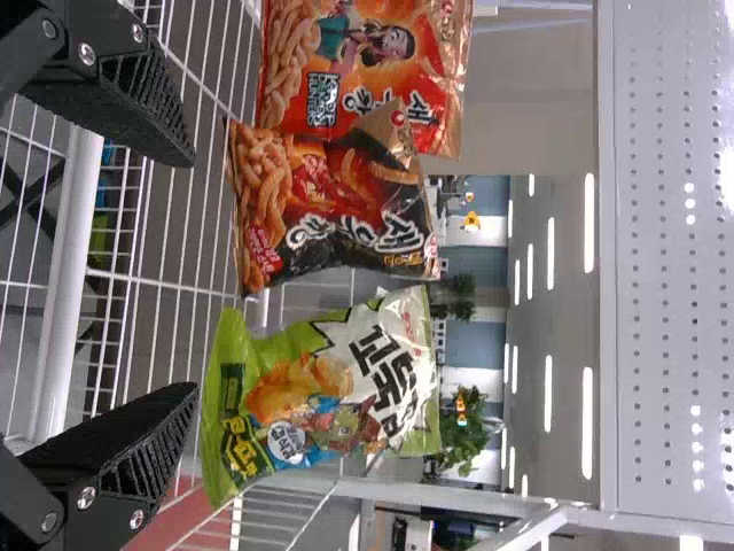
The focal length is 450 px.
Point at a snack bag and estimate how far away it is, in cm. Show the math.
Location: (340, 57)
Edges: (260, 68), (463, 79)
Size in the image = √((463 − 260)² + (79 − 68)²) = 203 px
Actual size ≈ 20.6 cm
Distance = focal length × actual size / size in the image = 450 × 20.6 / 203 = 45.7 cm
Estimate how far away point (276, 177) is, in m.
0.401
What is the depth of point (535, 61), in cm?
149.2
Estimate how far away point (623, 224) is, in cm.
43.6
